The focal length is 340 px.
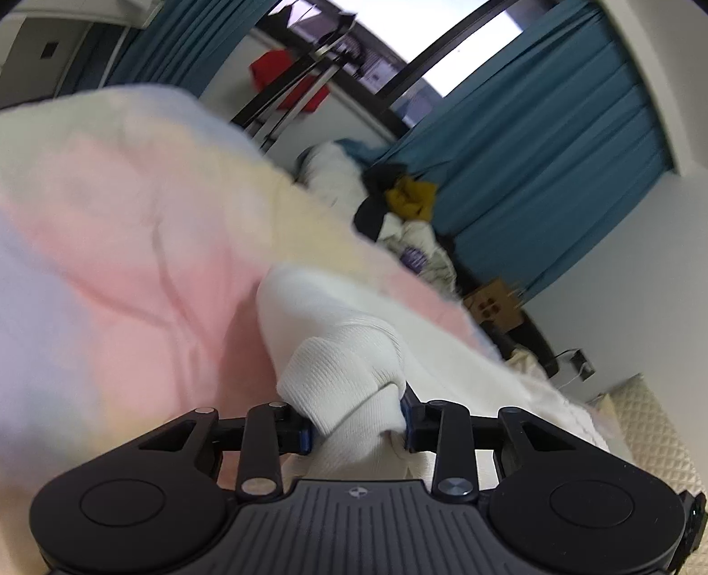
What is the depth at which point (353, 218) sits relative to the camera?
123.6 centimetres

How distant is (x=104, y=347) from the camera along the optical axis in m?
0.20

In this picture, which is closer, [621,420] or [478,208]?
[621,420]

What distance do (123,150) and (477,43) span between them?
77.36 inches

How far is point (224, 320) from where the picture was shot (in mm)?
315

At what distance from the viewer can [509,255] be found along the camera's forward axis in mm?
2002

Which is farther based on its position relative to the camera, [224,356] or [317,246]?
[317,246]

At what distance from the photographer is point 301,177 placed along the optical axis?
1.27m

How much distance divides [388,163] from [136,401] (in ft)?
5.04

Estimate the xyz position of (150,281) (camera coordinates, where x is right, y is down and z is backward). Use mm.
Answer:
(-189, -8, -271)

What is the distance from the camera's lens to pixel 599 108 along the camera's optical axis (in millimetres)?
1432

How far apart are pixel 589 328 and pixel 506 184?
1006 millimetres

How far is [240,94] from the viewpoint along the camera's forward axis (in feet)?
4.82

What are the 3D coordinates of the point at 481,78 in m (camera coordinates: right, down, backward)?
(0.622, -1.052, -1.347)

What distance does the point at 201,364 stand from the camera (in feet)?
0.86

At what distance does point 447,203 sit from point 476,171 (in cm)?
25.4

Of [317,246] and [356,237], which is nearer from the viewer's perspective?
[317,246]
